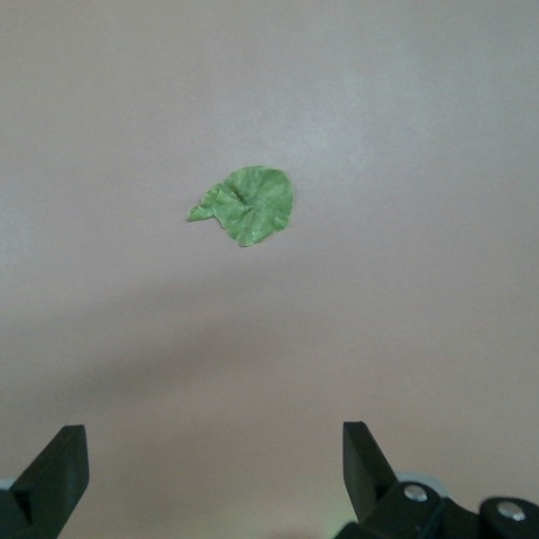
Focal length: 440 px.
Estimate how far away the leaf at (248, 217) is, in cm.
60.1
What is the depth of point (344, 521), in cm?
67.7
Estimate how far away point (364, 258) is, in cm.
61.0
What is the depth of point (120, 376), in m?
0.645
